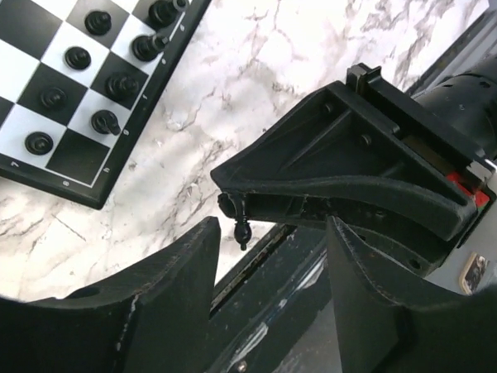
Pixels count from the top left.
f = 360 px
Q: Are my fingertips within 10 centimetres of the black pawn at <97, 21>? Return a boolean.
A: false
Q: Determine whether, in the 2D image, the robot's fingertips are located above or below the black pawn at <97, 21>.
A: below
